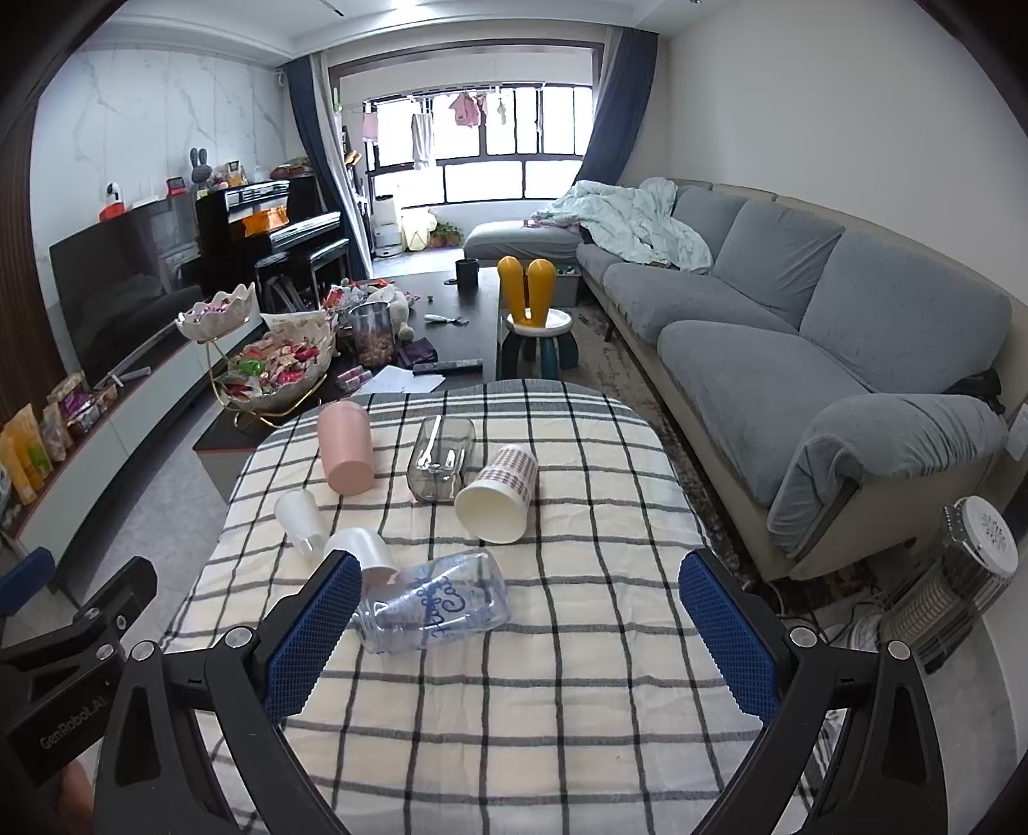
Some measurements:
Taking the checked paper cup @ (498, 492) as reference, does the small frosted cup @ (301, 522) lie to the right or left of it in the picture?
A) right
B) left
B
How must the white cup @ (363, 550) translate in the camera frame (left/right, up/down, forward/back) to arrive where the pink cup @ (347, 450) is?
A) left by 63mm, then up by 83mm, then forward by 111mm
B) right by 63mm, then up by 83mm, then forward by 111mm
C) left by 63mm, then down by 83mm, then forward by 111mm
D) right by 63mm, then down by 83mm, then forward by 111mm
A
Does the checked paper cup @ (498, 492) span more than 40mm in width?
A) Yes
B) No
A
